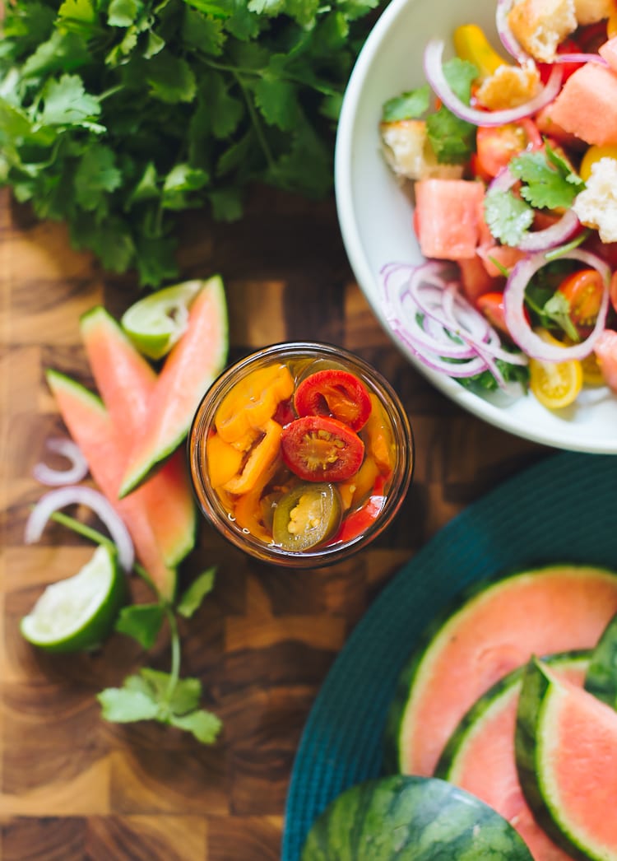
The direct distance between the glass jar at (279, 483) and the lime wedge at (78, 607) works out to 5.5 inches.
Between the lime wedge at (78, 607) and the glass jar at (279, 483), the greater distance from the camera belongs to the lime wedge.
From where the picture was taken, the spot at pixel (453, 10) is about 18.3 inches away.
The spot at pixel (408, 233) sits 19.2 inches from the camera.
